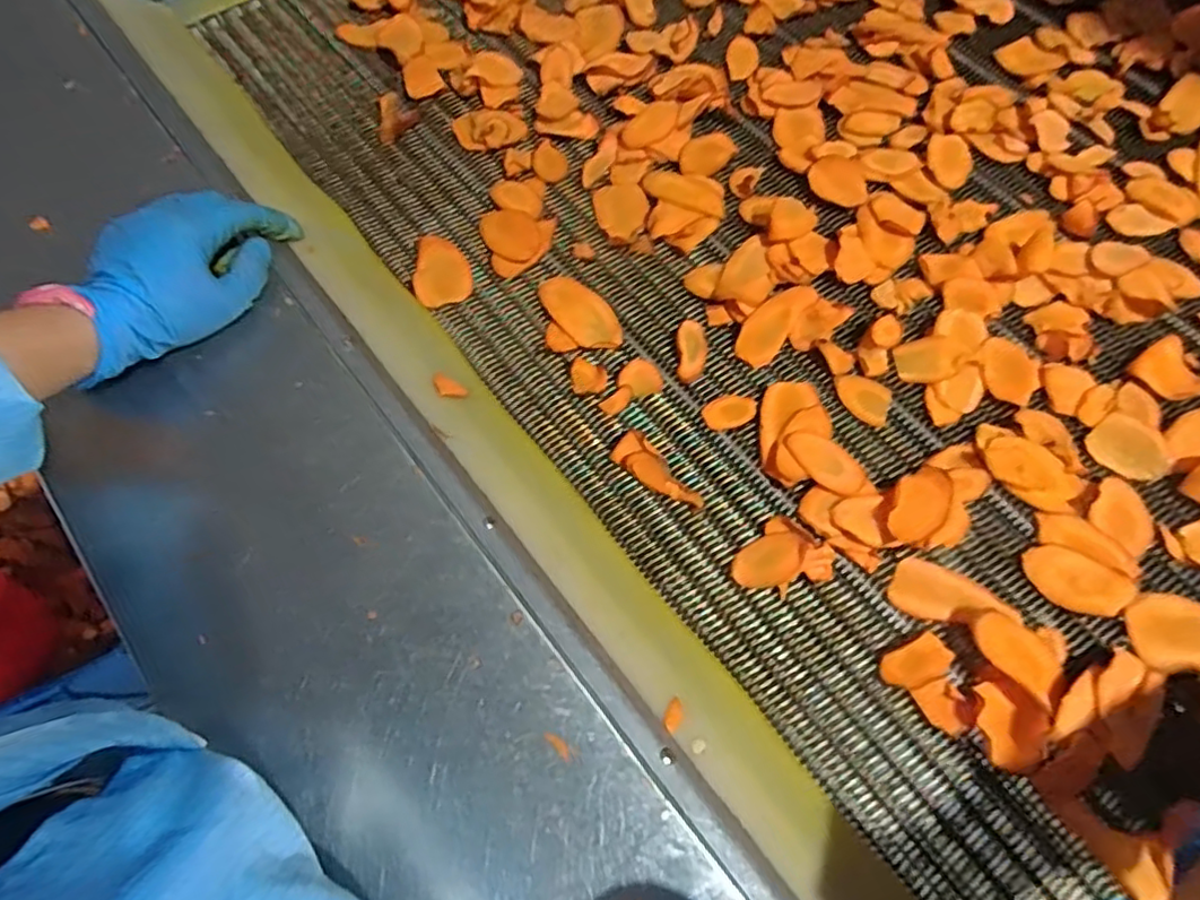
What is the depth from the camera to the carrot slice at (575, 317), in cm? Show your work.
Edges: (547, 279), (617, 347)
True size across the line of sight ≈ 7.5 cm
Size in the image = √((617 − 547)² + (347 − 279)²) = 98 px
Focal length ≈ 650 px
Depth = focal length × true size ÷ size in the image = 650 × 7.5 ÷ 98 = 49.7 cm
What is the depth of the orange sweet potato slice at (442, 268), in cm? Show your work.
Edges: (433, 235), (433, 310)
True size across the line of sight ≈ 6.0 cm
Size in the image = 310 − 235 = 75 px
Depth = focal length × true size ÷ size in the image = 650 × 6.0 ÷ 75 = 52.0 cm
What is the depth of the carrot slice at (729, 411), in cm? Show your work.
Edges: (703, 420), (756, 402)
True size across the line of sight ≈ 4.0 cm
Size in the image = √((756 − 703)² + (420 − 402)²) = 56 px
Depth = focal length × true size ÷ size in the image = 650 × 4.0 ÷ 56 = 46.4 cm
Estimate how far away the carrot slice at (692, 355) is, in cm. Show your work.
Edges: (689, 320), (691, 382)
True size across the line of sight ≈ 4.7 cm
Size in the image = √((691 − 689)² + (382 − 320)²) = 62 px
Depth = focal length × true size ÷ size in the image = 650 × 4.7 ÷ 62 = 49.3 cm
